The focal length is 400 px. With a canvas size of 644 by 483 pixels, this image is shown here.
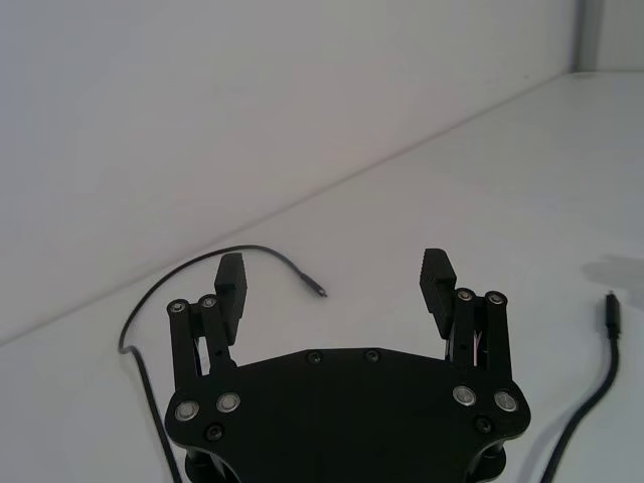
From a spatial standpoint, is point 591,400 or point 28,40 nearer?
point 591,400

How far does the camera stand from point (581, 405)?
0.240m

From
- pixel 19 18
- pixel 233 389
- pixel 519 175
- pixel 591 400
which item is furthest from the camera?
pixel 519 175

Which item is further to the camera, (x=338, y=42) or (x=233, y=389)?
(x=338, y=42)

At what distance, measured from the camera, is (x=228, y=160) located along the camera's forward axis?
0.489 meters

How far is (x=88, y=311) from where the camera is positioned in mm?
449

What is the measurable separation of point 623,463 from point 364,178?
0.434 m

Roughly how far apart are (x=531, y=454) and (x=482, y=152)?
455mm

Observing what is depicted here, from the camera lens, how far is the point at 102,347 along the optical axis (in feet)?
1.307

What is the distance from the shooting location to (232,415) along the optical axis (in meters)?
0.098

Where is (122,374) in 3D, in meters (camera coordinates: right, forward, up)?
(-0.184, 0.364, -0.122)

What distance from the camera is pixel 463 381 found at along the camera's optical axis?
0.105 m

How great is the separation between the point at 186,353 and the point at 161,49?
1.259 feet

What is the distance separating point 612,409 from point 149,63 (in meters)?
0.482

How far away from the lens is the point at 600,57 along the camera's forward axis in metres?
0.785

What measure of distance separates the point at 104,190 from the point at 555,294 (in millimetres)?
445

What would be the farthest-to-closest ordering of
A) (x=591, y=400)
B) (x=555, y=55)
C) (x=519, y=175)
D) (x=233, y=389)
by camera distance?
(x=555, y=55), (x=519, y=175), (x=591, y=400), (x=233, y=389)

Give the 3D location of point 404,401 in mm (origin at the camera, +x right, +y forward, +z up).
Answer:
(21, 100, -40)

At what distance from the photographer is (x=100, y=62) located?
1.246ft

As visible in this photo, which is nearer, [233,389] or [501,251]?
[233,389]

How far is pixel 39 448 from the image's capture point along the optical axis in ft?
1.032

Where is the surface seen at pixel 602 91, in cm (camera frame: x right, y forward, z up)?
(51.1, 71.2, 27.6)

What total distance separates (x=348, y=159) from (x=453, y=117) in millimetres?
234
